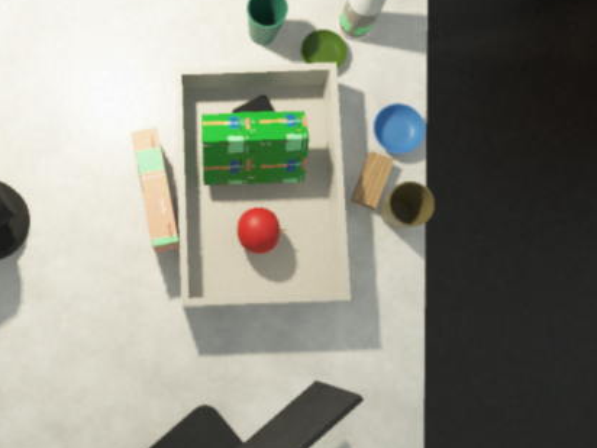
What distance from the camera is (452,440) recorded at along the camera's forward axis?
7.027 ft

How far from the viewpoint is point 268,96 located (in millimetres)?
1295

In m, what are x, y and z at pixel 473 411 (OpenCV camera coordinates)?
(0.474, 0.514, 2.161)

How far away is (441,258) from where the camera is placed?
2.22 meters

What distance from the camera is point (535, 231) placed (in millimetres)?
2264

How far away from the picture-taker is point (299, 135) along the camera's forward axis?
1175 millimetres

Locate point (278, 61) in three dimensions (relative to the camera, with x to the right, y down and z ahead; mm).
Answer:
(-35, -278, 1310)

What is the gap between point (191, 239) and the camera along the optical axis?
4.070 ft

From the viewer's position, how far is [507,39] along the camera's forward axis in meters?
2.34

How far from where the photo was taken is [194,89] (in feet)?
4.20

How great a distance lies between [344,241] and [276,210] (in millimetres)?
136

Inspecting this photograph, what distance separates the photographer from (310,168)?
1285 millimetres

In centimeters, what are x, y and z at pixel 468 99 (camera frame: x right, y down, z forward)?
(48.7, -36.2, 230.0)

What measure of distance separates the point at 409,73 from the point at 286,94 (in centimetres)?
21.4
